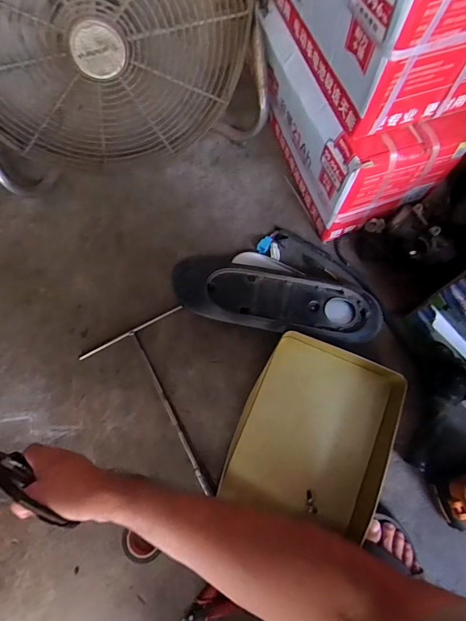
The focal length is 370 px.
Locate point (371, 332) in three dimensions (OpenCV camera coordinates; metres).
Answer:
(0.235, 0.038, 0.622)

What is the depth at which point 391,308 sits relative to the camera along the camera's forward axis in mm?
669

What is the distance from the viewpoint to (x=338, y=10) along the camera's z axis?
451 millimetres

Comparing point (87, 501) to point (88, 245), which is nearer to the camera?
point (87, 501)

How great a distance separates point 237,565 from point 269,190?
635mm

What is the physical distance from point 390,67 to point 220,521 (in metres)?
0.51

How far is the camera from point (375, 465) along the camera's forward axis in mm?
548

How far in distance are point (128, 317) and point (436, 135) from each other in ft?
1.84

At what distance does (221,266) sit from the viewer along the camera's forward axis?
0.67 metres

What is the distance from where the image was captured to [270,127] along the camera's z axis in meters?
0.77

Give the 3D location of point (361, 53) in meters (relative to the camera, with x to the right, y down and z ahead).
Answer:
(0.154, -0.309, 0.440)

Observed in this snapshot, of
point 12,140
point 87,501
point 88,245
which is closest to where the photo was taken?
point 87,501

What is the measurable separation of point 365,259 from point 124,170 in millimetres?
510

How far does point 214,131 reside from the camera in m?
0.77

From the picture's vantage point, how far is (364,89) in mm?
459

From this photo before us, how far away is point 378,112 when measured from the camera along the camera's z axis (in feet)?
1.58

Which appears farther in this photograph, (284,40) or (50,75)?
(284,40)

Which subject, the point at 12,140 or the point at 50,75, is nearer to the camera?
the point at 50,75

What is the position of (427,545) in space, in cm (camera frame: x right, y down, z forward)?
(30.3, 36.7, 57.2)

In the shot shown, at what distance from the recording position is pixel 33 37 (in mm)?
457

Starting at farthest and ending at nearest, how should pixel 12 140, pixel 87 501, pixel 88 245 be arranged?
pixel 88 245 → pixel 12 140 → pixel 87 501

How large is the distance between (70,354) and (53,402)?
0.08 metres

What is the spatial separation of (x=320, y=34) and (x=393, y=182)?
0.23m
